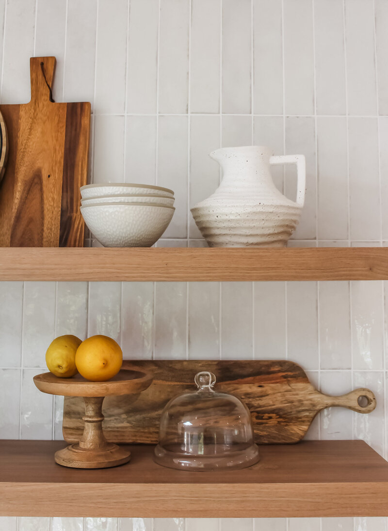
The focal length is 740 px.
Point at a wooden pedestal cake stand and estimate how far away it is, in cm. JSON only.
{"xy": [94, 415], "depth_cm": 113.3}
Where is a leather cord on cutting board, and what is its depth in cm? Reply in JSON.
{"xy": [46, 82], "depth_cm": 129.1}
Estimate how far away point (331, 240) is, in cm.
129.3
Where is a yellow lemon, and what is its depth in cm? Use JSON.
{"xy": [99, 358], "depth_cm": 109.5}
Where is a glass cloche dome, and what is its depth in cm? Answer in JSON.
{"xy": [205, 430], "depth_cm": 111.0}
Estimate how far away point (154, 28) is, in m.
1.311
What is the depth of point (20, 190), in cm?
127.2
